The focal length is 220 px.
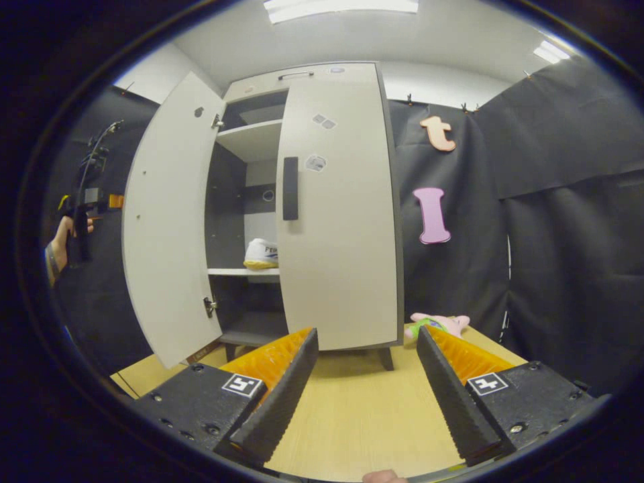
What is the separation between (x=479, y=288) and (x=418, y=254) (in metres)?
0.41

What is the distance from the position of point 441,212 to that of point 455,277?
36.7 centimetres

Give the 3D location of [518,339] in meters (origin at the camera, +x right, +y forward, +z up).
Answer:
(1.010, 0.655, -0.609)

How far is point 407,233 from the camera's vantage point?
922 mm

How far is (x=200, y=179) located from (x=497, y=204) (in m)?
1.28

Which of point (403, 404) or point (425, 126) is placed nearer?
point (403, 404)

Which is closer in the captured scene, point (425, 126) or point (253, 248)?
point (253, 248)

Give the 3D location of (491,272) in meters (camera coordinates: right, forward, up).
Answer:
(0.854, 0.833, -0.177)

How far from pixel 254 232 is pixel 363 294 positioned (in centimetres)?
51.6

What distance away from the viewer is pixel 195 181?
47.5cm

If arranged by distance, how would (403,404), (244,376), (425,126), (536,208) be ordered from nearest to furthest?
(244,376) → (403,404) → (536,208) → (425,126)

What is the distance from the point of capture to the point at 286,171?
16.11 inches

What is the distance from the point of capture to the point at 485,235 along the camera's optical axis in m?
0.84

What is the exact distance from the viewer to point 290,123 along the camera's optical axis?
442 millimetres

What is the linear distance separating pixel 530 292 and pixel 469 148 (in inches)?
36.99

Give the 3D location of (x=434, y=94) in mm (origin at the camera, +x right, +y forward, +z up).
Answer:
(653, 925, 1106)

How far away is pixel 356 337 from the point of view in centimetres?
43.9

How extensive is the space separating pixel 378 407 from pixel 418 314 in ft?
1.56

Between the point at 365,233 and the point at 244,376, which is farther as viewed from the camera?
the point at 365,233

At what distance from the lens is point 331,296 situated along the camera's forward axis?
0.44 m

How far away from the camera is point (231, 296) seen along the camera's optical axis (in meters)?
0.62

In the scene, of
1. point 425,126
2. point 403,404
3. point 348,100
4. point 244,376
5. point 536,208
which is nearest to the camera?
point 244,376

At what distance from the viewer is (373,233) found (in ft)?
1.45
